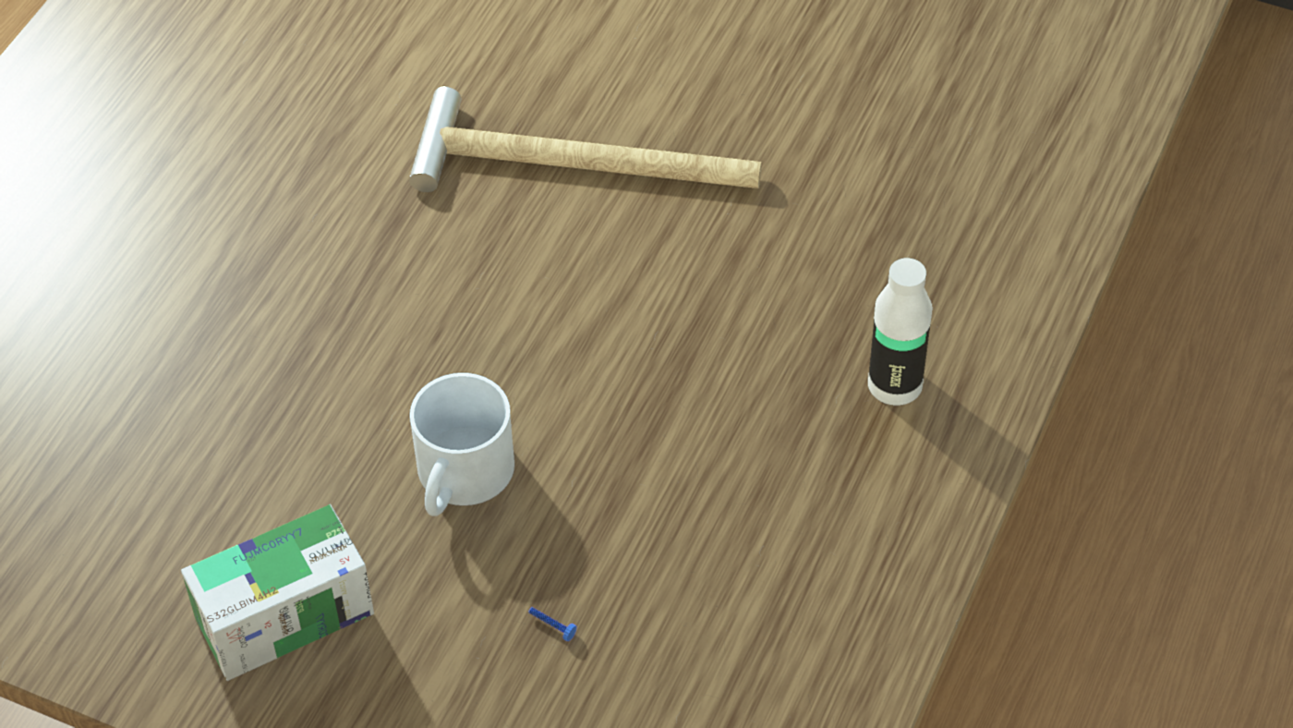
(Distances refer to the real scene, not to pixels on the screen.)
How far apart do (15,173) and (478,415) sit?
540 millimetres

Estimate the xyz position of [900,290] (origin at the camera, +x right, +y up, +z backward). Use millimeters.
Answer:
(209, 60, -2047)

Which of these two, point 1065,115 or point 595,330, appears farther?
point 1065,115

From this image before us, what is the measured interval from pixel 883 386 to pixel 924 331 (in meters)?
0.077

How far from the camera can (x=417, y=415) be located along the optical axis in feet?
6.827

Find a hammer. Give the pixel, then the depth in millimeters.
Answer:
[561, 152], 2309 millimeters

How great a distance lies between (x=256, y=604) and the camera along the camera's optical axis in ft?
6.398

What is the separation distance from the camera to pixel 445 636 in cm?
201.7

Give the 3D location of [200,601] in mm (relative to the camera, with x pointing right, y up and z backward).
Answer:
(-349, -186, -1952)

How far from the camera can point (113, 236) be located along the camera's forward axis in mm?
2281

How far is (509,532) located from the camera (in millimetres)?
2078

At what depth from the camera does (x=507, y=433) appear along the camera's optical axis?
2062 millimetres

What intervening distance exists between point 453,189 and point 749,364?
34.0cm

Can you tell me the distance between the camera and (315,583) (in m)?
1.961

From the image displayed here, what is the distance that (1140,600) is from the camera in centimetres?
290.7

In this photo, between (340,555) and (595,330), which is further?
(595,330)

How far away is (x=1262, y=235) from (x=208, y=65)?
4.883 ft

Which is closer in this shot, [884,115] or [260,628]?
[260,628]

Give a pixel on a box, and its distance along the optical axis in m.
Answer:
(278, 591), 1.957 m
